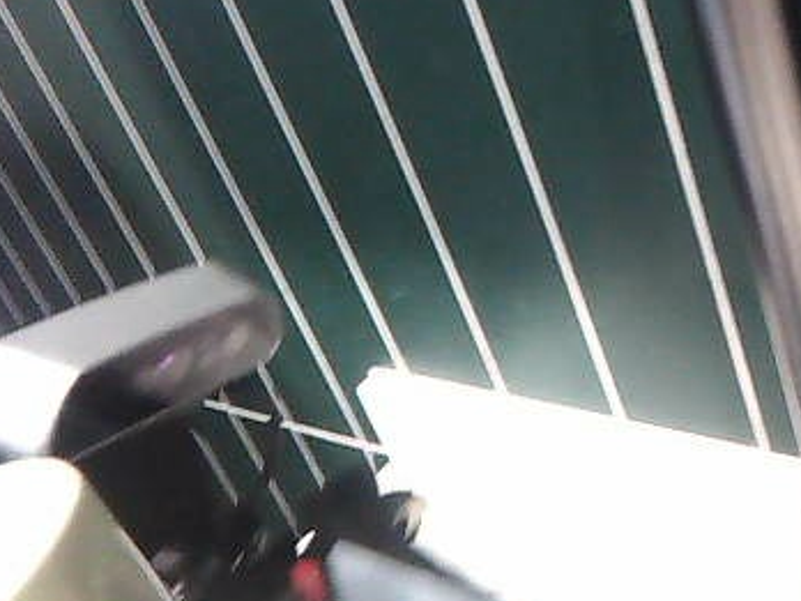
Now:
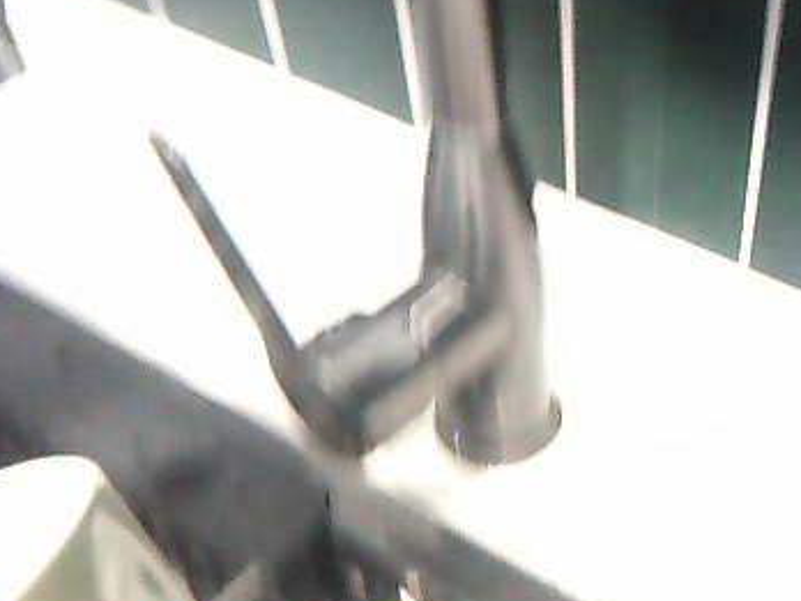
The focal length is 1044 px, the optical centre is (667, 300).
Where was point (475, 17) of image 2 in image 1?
out of view
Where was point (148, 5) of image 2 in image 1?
[490, 382]
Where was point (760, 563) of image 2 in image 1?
out of view
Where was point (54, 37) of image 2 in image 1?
[412, 429]
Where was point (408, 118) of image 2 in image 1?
[753, 441]
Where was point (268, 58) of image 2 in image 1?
[604, 409]
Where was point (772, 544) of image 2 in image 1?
out of view
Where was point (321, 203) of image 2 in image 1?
[676, 543]
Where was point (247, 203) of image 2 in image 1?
[604, 555]
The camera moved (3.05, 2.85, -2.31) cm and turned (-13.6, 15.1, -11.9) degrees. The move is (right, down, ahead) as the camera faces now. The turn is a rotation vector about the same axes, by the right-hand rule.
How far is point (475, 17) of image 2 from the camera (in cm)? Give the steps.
Same point in image 1: out of view, so can't triangulate
Depth by eye ≈ 28.3 cm
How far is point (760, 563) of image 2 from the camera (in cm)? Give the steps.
Same point in image 1: out of view, so can't triangulate
Depth by eye ≈ 36.9 cm
